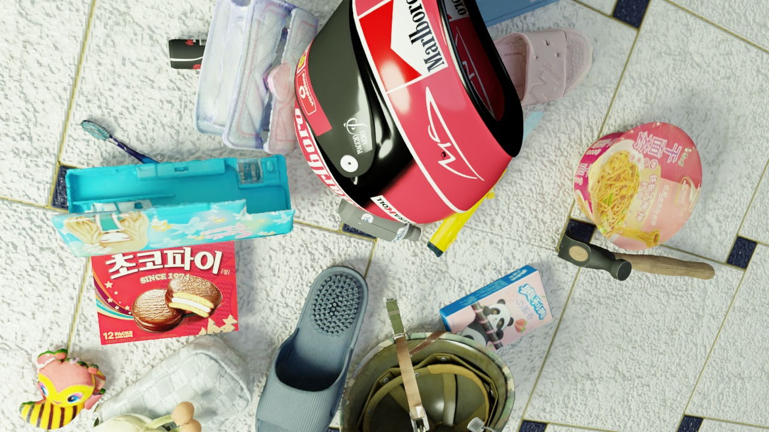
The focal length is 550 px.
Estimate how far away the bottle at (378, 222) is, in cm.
70.3
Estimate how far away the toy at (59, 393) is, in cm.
64.2
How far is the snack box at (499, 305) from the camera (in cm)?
79.6
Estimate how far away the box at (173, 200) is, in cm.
56.8
